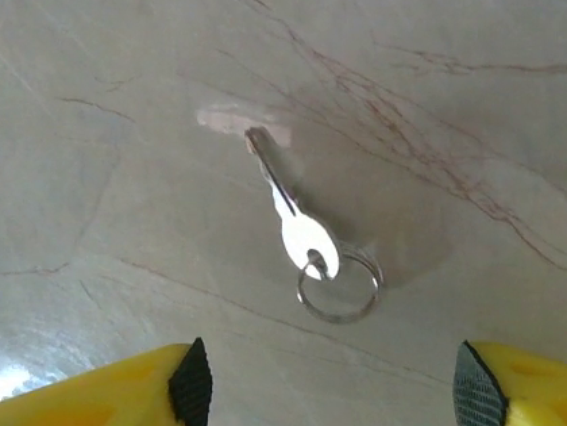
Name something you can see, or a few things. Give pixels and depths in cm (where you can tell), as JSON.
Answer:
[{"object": "small flat silvery metal key", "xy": [290, 208], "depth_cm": 9.7}, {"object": "thin wire ring", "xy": [342, 288]}, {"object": "table", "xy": [543, 48], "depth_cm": 6.8}]

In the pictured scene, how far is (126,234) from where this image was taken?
0.403 ft

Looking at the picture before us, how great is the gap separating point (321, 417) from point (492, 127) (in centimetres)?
7.9

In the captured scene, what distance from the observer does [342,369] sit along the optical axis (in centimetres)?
11.4

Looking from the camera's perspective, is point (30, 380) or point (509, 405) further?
point (30, 380)

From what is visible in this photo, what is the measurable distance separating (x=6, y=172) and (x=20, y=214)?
0.01 m

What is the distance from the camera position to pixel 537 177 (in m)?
0.08

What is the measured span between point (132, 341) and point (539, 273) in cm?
10.1

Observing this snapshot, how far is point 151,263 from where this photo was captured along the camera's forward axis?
0.12m

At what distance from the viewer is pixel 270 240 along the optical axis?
105 mm

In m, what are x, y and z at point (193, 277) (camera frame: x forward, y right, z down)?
(0.120, -0.020, 0.014)

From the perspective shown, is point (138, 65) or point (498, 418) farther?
point (138, 65)

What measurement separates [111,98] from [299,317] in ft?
0.19

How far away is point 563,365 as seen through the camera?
0.08m

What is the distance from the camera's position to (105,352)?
14.9 cm

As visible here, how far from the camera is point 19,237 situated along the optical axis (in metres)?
0.14

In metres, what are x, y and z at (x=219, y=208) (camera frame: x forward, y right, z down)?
(0.107, -0.013, -0.001)

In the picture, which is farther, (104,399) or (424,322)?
(424,322)
